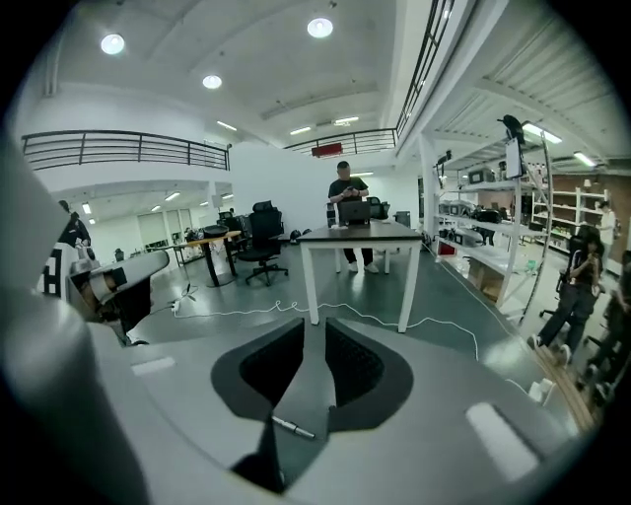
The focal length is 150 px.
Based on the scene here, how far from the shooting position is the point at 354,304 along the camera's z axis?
4.565ft

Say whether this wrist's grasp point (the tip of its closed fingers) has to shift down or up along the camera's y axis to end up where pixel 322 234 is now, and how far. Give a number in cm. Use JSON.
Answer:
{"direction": "up", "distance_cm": 14.8}

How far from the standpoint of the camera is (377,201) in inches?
99.91

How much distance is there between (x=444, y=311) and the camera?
1023mm

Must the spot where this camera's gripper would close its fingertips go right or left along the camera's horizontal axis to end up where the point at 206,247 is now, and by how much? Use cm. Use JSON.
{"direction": "left", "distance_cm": 159.8}

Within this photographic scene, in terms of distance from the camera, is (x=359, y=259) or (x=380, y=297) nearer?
(x=380, y=297)

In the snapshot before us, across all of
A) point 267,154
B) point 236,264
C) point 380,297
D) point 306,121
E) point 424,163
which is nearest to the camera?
point 380,297

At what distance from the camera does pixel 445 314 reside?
0.989m

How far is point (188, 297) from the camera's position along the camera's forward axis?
1684mm

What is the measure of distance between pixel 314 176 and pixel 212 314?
12.733ft

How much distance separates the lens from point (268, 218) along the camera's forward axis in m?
2.267

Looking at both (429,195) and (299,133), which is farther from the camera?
(299,133)

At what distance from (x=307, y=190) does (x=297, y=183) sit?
356 millimetres

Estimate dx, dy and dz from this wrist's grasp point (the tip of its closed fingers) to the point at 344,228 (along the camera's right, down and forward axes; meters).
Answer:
(0.265, -0.223, 1.216)

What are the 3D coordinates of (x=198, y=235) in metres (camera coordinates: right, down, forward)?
(-1.685, -0.171, 1.828)

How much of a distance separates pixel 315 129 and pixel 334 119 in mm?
1240

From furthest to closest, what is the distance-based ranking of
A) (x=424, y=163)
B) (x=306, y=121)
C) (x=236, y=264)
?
(x=306, y=121) > (x=236, y=264) > (x=424, y=163)

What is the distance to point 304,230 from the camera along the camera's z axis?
14.044 feet

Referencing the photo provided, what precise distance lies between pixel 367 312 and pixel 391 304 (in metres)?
0.272

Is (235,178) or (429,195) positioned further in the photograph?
(235,178)

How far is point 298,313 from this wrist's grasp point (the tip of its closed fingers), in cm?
136.9

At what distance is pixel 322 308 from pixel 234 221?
2.690 meters

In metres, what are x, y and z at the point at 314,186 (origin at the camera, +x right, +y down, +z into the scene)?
(-0.052, -1.678, 3.993)

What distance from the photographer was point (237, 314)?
1.360 metres

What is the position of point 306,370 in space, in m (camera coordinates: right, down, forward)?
(-0.060, 0.762, 0.771)

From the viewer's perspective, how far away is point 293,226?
433.1cm

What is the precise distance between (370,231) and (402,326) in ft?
2.454
